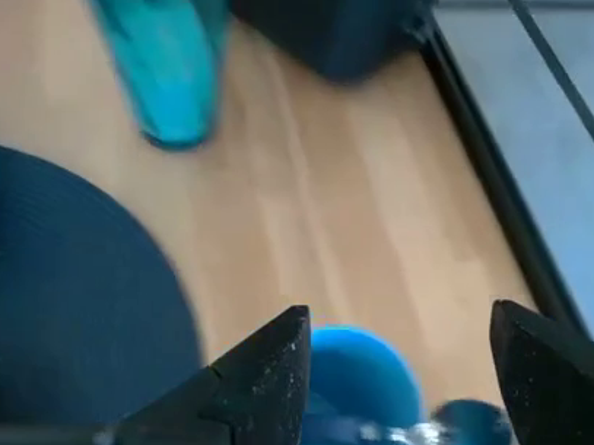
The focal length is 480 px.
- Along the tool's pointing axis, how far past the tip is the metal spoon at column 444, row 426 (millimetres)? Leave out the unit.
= 57
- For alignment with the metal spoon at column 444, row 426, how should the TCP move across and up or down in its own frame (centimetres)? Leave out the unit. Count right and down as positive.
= 2.8, 7.8
